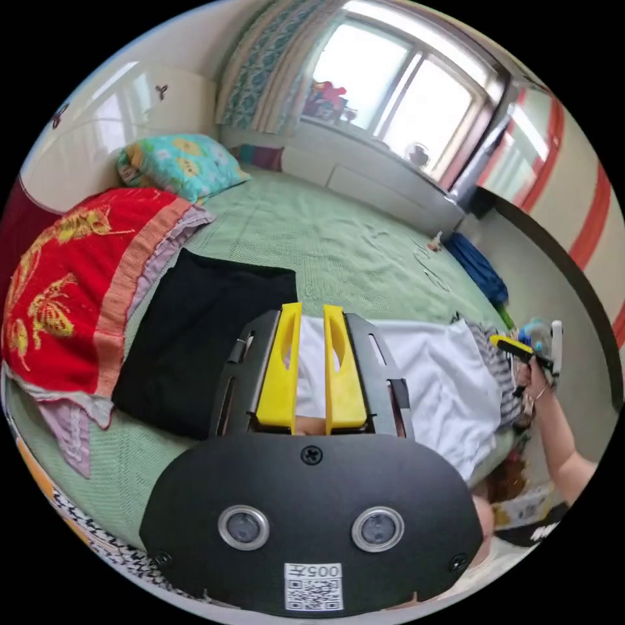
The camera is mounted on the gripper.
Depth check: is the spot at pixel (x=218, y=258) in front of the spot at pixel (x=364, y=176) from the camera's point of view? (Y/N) Y
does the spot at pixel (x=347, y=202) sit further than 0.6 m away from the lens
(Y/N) Y
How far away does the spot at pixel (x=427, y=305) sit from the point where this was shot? 0.539 m
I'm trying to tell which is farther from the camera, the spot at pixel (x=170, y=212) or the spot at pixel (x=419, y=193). the spot at pixel (x=419, y=193)
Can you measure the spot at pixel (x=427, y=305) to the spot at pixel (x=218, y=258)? 0.622 m
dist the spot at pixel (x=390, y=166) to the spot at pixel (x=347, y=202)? 0.529 m
